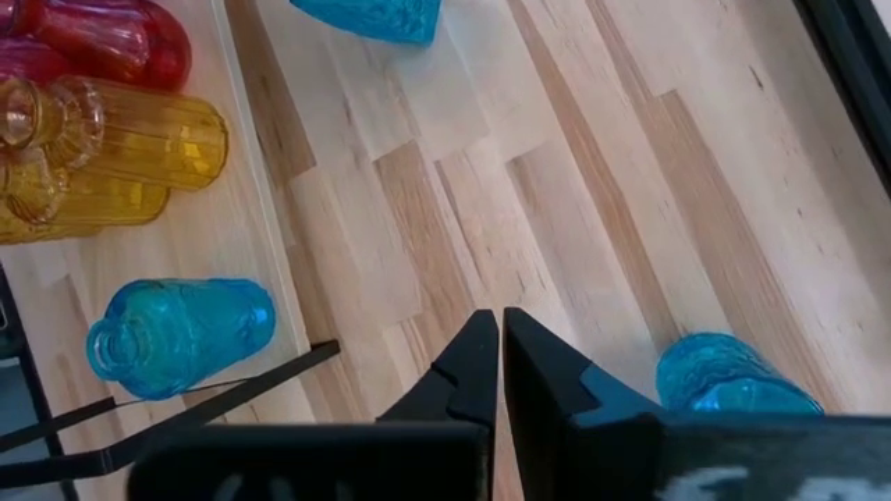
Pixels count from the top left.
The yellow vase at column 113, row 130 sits 10 inches from the gripper's fingertips.
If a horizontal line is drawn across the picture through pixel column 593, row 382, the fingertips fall above it.
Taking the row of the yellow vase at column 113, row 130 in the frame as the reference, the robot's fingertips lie below it.
